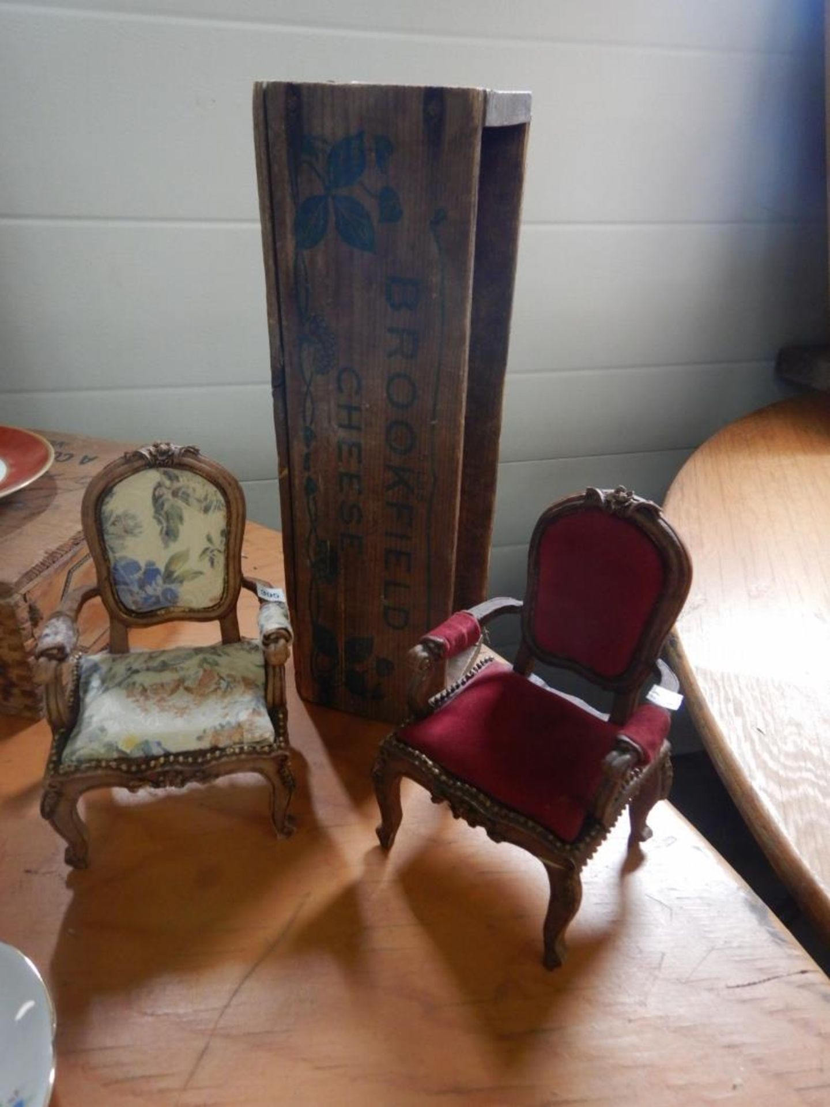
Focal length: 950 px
0.3 m: is the red velvet doll chair at (539, 727) wider than that? (yes/no) -> No
Give the 3D distance separating the red velvet doll chair at (539, 727) and the wooden crate at (387, 362). Use meters. -> 0.172
gripper aperture needed for the wooden crate at (387, 362) in meters? -> 0.101
how big is the wooden crate at (387, 362) lengthwise
Use meters. -> 0.275
Determine the length of the red velvet doll chair at (539, 727). Use meters. -> 0.206
how far away is the red velvet doll chair at (539, 727) from the camera in this shot
Use meters. -> 0.416
